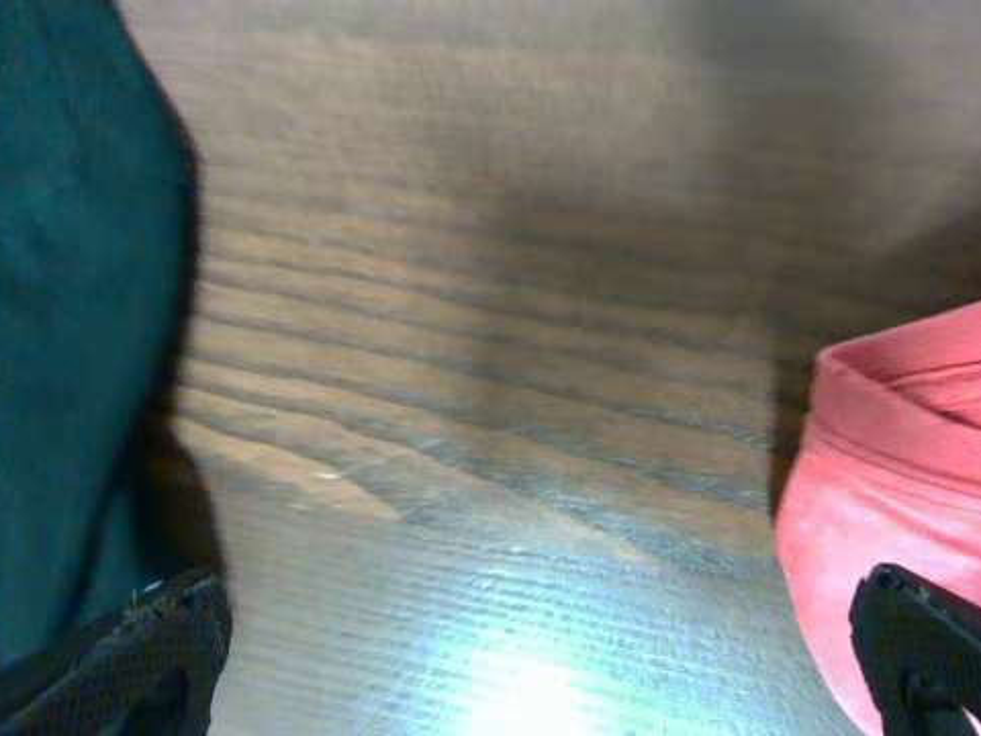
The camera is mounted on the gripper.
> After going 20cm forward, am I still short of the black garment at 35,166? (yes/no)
no
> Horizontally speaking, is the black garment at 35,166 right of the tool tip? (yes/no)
no
